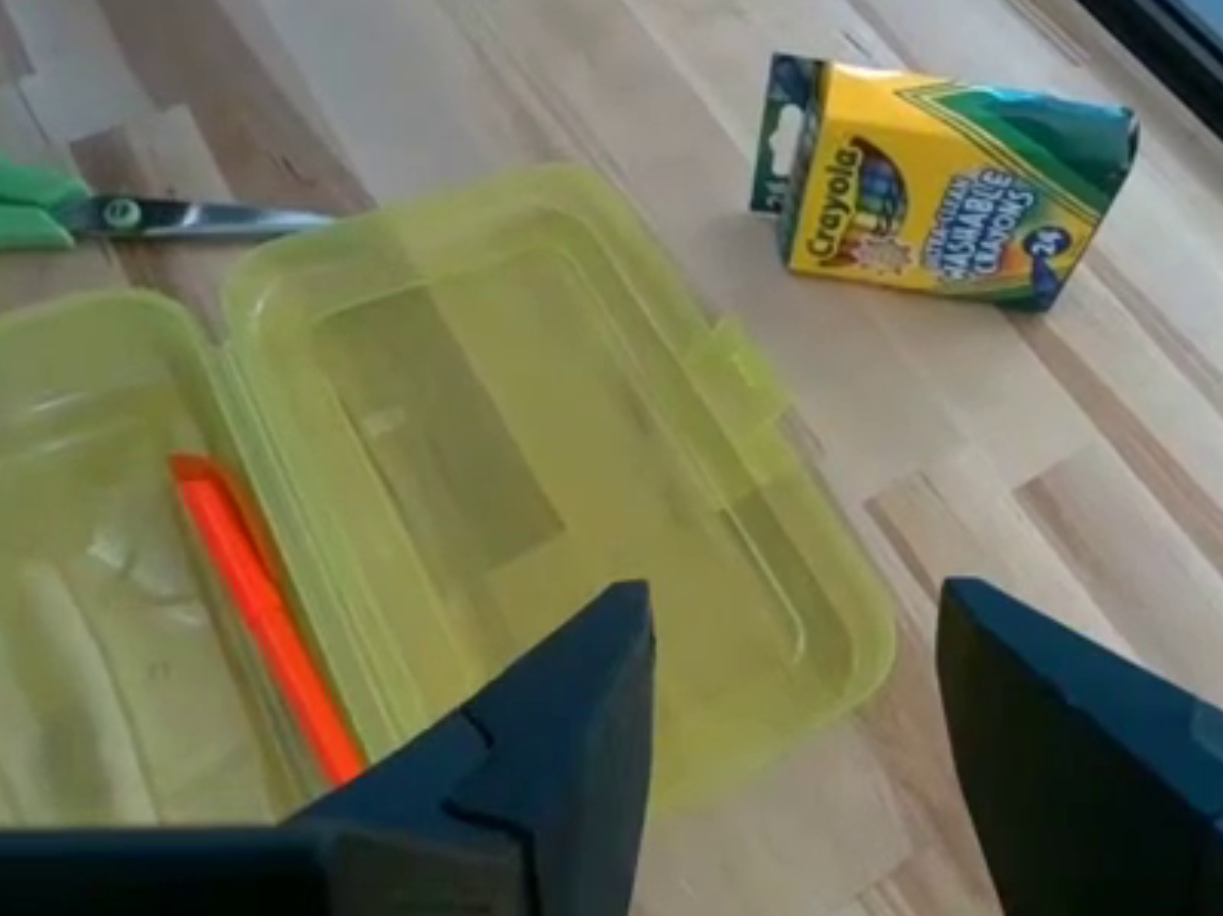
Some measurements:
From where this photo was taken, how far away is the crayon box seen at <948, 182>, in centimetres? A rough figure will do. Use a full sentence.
The distance from the camera to the crayon box seen at <948, 182> is 32 centimetres.
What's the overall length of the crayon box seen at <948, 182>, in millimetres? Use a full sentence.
The physical length of the crayon box seen at <948, 182> comes to roughly 119 millimetres.
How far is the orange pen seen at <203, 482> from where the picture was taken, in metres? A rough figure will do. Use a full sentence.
From the viewpoint of this photo, the orange pen seen at <203, 482> is 0.31 metres away.
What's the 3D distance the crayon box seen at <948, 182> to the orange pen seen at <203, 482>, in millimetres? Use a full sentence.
The real-world distance between the crayon box seen at <948, 182> and the orange pen seen at <203, 482> is approximately 255 millimetres.
